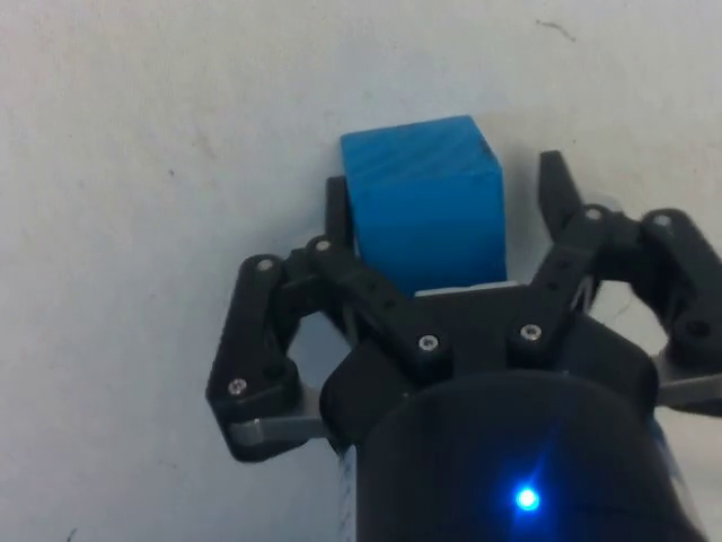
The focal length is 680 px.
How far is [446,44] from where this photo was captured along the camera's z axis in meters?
0.238

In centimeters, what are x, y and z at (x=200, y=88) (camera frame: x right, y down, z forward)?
(-5.7, -6.8, 24.0)

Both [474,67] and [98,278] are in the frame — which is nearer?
[474,67]

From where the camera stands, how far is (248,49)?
23.4cm

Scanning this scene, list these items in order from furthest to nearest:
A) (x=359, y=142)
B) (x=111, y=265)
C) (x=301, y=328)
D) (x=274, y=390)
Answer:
(x=301, y=328)
(x=111, y=265)
(x=359, y=142)
(x=274, y=390)

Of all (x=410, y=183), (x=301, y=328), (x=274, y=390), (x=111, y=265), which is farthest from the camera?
(x=301, y=328)

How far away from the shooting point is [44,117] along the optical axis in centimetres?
24.2

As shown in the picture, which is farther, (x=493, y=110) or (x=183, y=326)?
(x=183, y=326)

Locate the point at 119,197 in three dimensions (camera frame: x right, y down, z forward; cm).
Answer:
(-9.2, -3.2, 26.0)

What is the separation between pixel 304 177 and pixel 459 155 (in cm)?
6.5

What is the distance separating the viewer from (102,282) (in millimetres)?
279

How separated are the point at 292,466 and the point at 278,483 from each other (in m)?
0.014

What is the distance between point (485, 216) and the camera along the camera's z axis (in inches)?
8.63

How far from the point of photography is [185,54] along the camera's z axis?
0.234 metres

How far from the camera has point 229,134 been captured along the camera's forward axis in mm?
249

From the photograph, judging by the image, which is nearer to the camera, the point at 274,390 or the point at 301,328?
the point at 274,390

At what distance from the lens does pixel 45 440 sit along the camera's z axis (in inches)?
12.75

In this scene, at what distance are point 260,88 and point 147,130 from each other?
43mm

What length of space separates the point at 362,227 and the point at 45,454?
0.691 feet

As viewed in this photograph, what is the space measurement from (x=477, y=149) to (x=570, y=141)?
55mm

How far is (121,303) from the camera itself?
28.5 centimetres

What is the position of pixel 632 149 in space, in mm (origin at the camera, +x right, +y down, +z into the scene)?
(103, -51, 264)

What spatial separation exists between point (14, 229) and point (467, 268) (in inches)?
6.79
